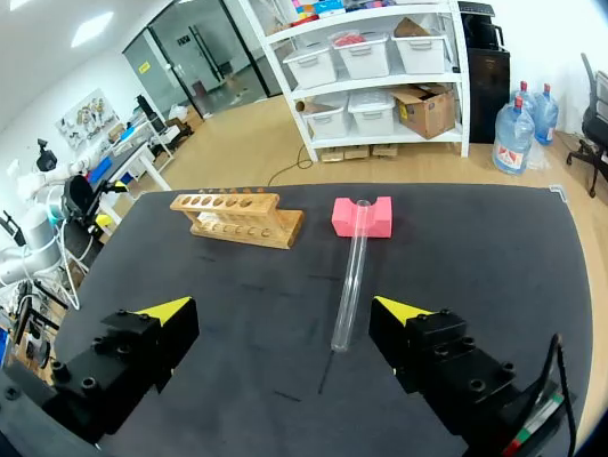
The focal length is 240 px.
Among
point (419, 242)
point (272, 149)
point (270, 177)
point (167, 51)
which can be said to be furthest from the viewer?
point (167, 51)

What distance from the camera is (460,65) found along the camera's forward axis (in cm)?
88.1

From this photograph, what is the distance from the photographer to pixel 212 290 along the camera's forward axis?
36.4 centimetres

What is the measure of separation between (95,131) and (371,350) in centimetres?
531.9

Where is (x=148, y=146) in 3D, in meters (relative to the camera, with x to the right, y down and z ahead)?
(-2.694, -1.400, 3.399)

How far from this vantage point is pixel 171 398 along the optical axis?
0.831 feet

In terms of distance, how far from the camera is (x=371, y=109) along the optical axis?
4.320ft

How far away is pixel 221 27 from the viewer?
2.435 m

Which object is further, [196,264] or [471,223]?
[196,264]

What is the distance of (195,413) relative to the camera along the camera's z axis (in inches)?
9.20

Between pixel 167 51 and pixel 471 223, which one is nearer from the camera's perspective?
pixel 471 223

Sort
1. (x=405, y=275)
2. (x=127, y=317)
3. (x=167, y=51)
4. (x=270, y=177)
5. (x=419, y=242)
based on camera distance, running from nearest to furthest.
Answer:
(x=127, y=317) < (x=405, y=275) < (x=419, y=242) < (x=270, y=177) < (x=167, y=51)

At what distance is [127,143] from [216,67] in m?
1.830

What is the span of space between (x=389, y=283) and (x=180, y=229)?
0.453 meters

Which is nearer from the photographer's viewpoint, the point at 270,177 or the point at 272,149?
the point at 270,177

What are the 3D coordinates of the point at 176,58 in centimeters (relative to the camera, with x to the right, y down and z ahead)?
(-217.0, -290.2, 294.9)

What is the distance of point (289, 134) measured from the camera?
2267 mm

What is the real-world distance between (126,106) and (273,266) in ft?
17.669

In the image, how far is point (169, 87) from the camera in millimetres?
3493

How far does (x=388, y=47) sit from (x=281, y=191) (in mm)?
1326

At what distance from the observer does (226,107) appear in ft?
11.992

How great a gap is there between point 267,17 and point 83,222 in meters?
2.866

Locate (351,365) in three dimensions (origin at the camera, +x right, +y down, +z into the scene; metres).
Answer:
(0.055, 0.153, 0.235)
